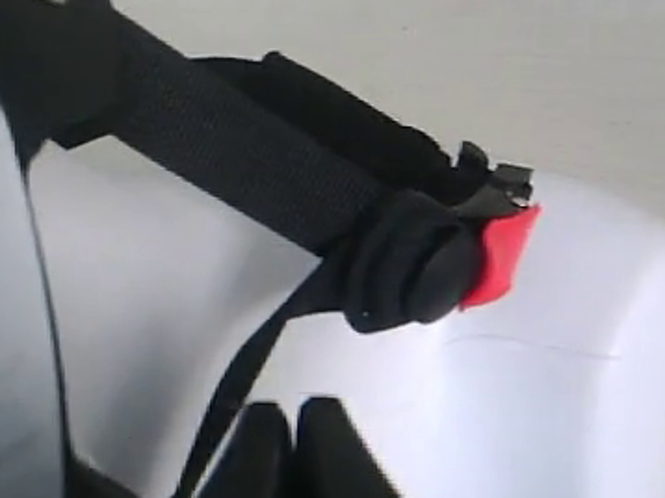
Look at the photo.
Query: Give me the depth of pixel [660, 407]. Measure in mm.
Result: about 272 mm
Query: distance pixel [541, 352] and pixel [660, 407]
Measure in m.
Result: about 0.040 m
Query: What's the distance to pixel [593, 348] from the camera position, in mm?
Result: about 260 mm
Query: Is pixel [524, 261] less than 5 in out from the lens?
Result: no
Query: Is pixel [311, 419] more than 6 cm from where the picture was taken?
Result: yes
